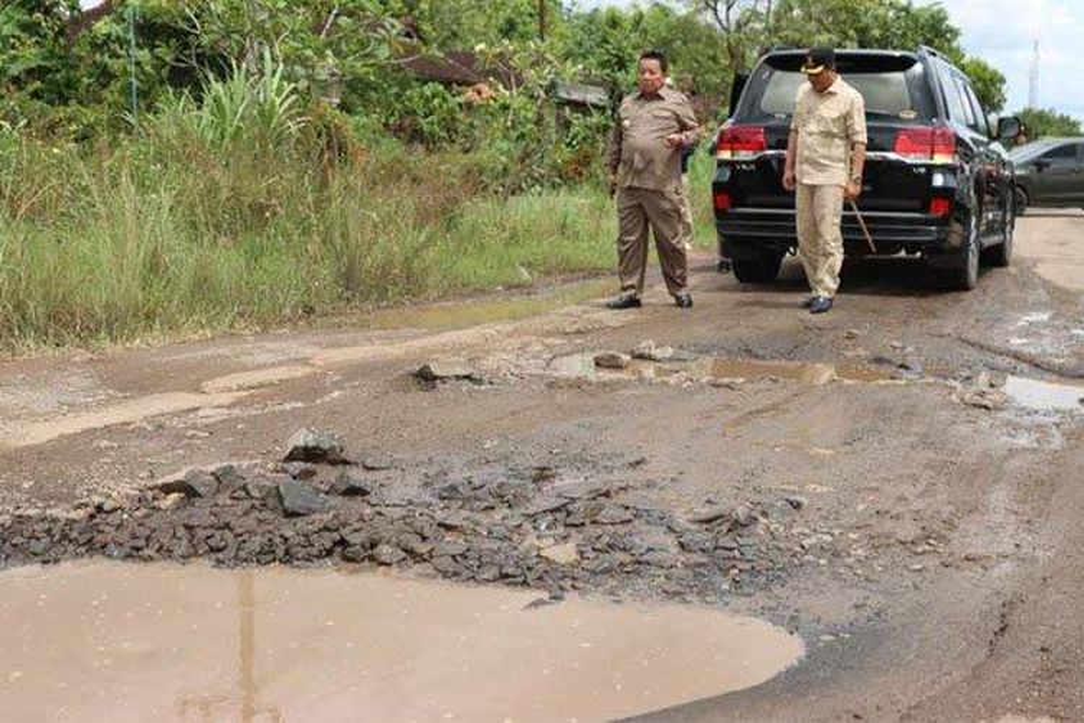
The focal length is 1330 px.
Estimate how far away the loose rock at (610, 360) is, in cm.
696.5
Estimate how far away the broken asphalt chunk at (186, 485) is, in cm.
449.6
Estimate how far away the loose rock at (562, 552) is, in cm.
401.6
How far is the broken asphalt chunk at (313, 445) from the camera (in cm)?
491.8
